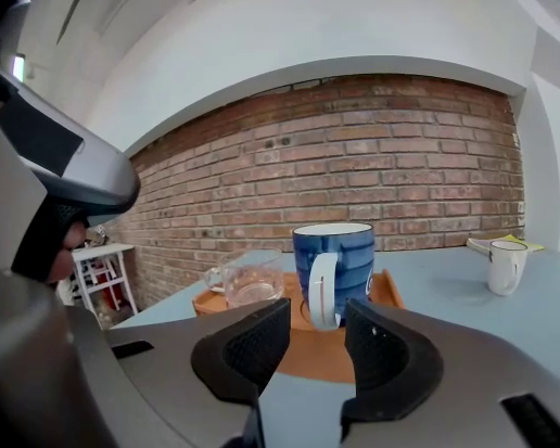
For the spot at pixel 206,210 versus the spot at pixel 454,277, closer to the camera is the spot at pixel 454,277.
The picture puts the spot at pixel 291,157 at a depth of 59.0cm.
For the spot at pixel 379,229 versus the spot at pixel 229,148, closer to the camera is the spot at pixel 379,229.
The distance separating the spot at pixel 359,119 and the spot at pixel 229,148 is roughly 54.4cm.
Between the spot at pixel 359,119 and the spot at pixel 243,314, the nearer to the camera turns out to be the spot at pixel 243,314.
